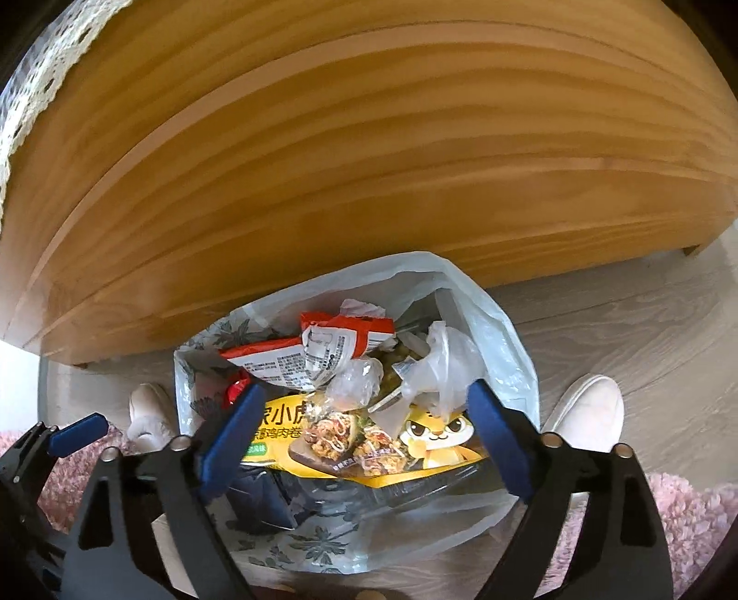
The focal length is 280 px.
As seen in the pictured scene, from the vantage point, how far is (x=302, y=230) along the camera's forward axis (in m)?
0.168

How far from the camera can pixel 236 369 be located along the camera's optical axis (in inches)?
10.51

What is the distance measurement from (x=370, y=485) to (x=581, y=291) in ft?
1.283

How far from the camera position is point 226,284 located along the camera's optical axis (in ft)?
0.710

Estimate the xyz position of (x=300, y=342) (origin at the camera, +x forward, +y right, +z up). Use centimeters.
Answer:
(22.1, -5.3, -2.9)

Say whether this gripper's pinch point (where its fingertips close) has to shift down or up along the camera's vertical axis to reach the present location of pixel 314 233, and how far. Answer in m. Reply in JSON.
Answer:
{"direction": "up", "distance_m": 0.082}

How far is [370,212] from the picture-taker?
0.160m

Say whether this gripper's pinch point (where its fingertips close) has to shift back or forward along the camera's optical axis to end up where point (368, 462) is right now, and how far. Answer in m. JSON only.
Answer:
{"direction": "forward", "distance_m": 0.044}

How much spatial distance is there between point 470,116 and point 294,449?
0.780 feet

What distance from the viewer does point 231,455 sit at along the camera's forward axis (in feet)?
0.239

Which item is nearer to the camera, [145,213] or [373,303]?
[145,213]

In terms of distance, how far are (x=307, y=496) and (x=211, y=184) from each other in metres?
0.263

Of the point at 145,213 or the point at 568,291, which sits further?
the point at 568,291

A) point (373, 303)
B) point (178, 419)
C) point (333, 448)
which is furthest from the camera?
point (178, 419)

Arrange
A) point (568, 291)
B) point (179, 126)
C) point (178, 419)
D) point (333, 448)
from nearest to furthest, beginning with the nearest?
point (179, 126), point (333, 448), point (568, 291), point (178, 419)

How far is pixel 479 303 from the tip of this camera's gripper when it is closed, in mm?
84

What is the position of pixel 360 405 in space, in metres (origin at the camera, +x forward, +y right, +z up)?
(0.188, -0.004, -0.069)

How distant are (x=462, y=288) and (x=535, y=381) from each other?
74mm

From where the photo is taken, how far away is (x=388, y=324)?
23.6cm

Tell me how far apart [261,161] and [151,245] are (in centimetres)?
10.6

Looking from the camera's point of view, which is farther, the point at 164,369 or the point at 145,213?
the point at 164,369

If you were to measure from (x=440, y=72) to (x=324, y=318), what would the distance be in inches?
6.81

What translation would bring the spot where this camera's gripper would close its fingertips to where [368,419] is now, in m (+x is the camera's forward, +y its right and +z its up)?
(0.069, 0.000, -0.048)

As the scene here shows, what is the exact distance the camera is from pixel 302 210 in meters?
0.151

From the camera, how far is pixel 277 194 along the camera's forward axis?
135 millimetres

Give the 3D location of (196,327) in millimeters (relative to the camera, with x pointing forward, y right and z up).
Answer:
(302, -207, -27)

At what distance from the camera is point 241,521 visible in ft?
0.636
